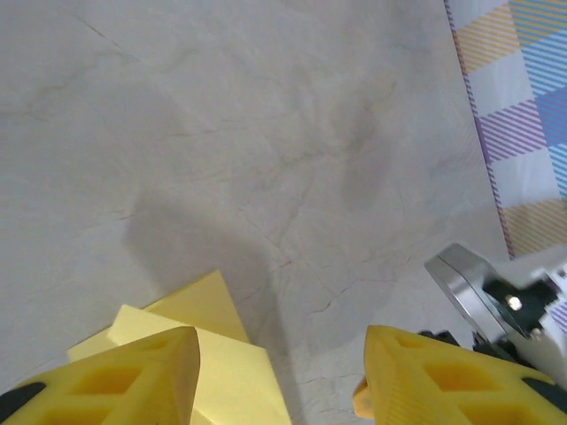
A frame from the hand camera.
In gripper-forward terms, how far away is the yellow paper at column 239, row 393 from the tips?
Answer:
Something like 0.074 m.
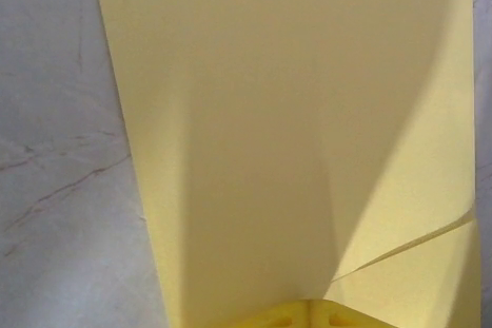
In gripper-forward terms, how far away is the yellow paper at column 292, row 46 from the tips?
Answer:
Something like 0.021 m.
